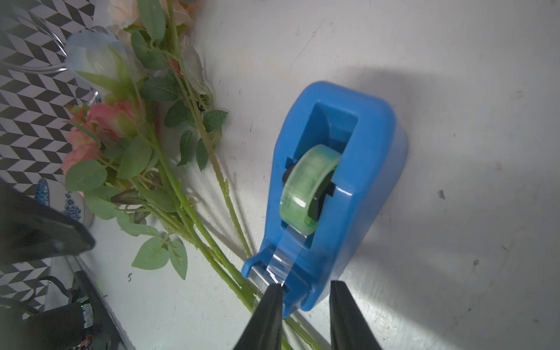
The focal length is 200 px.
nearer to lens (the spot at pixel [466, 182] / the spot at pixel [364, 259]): spot at pixel [466, 182]
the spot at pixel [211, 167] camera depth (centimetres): 19.5
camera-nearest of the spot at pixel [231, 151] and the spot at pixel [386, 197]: spot at pixel [386, 197]
